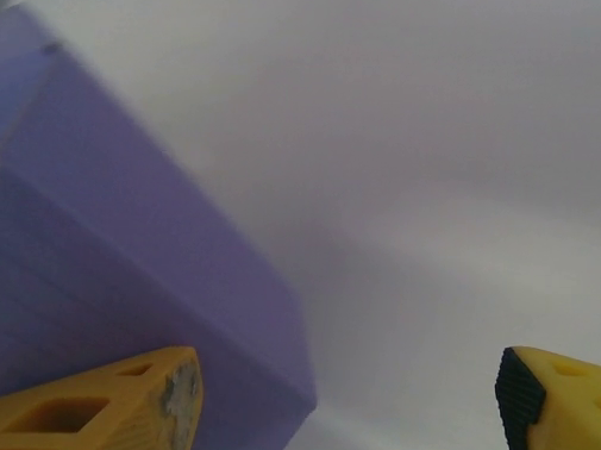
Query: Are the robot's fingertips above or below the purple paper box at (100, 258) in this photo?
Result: In the photo, the robot's fingertips are below the purple paper box at (100, 258).
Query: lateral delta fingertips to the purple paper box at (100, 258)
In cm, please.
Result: I'd say 4 cm to the left.
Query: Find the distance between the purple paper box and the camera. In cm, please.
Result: 8 cm.
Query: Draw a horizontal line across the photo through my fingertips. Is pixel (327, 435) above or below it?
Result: Pixel (327, 435) appears below the fingertips in the photo.
